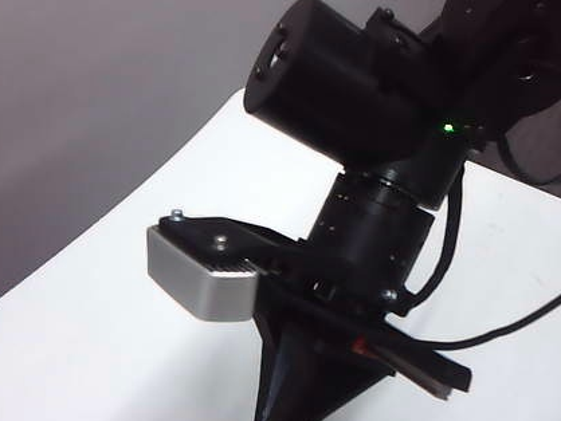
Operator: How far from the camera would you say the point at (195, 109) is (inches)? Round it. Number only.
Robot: 47
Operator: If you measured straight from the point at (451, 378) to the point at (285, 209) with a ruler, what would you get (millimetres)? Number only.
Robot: 296
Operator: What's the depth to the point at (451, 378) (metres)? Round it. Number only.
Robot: 0.25
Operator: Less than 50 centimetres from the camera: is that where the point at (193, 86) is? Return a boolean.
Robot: false
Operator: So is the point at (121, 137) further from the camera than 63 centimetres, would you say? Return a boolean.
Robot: true
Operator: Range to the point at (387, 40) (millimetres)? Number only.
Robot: 269
